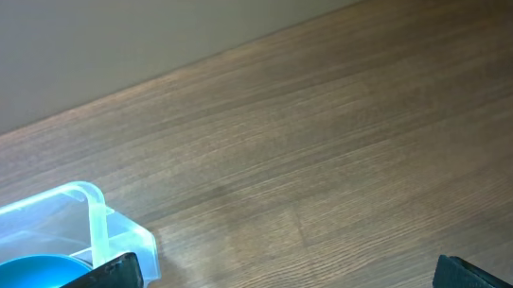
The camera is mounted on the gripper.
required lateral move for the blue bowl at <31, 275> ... left
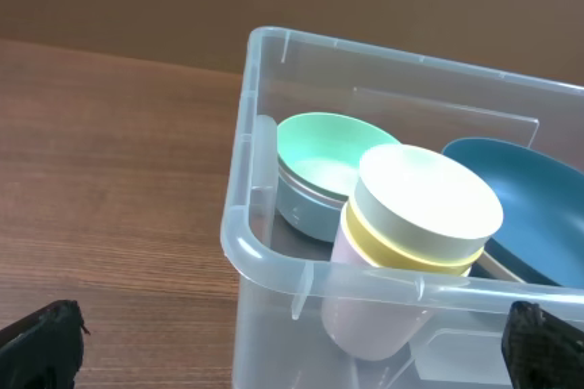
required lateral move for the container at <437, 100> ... right
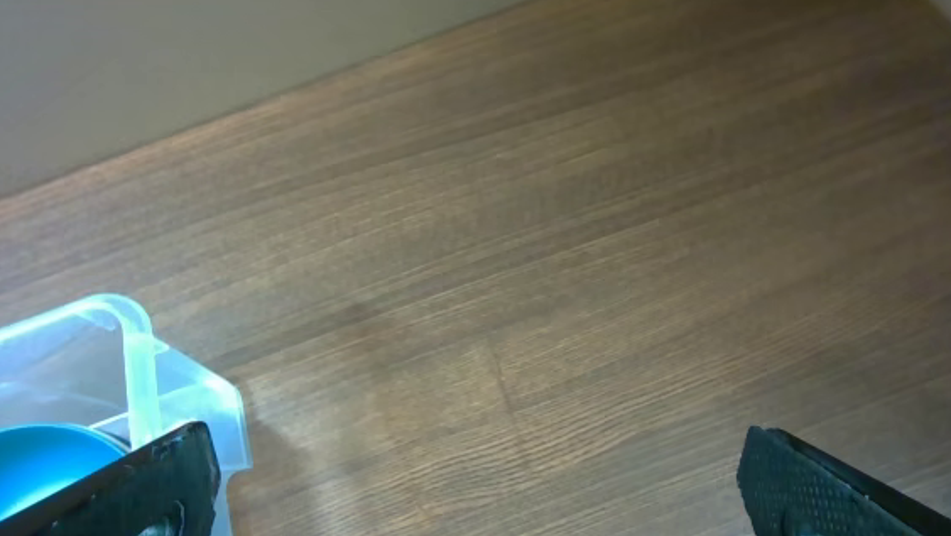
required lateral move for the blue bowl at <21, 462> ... left
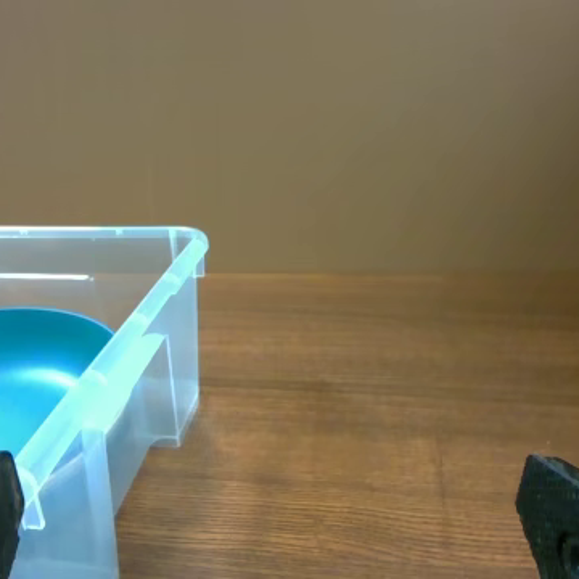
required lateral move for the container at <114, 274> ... left
